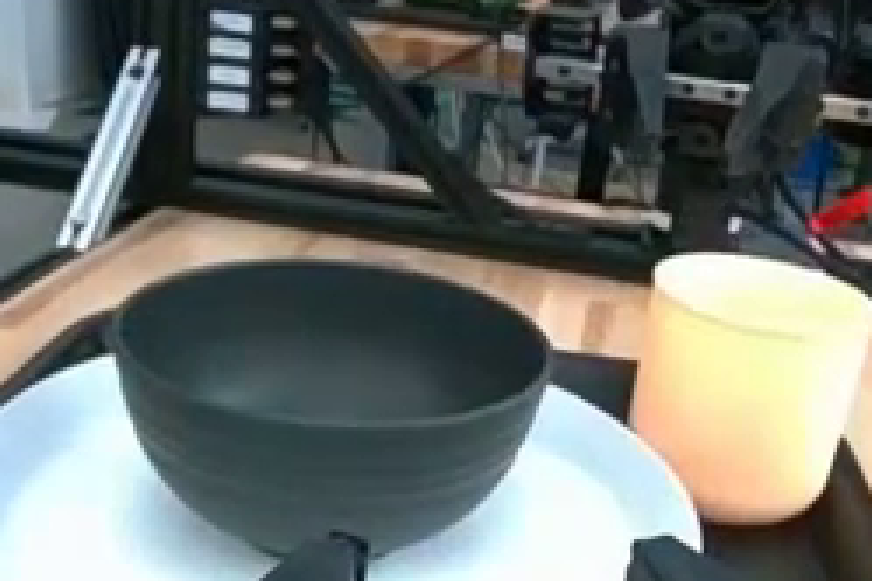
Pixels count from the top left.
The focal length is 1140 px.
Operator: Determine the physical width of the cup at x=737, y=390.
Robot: 8 cm.
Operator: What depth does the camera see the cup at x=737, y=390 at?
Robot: 43 cm.
